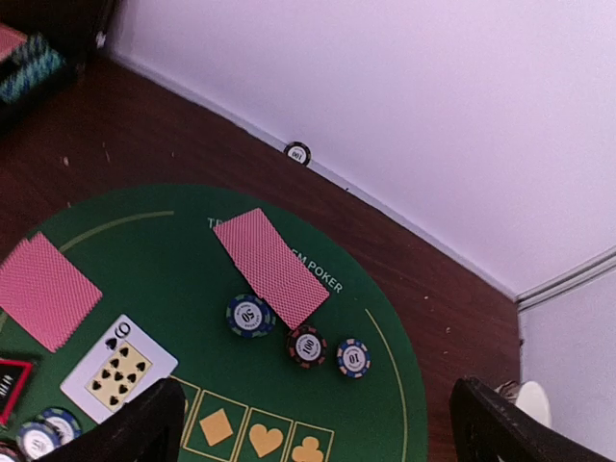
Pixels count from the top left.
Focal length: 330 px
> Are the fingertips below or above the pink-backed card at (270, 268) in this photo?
Below
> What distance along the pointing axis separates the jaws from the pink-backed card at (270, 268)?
22.5 centimetres
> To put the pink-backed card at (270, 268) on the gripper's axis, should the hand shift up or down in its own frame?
Down
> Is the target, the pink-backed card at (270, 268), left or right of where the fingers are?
Left
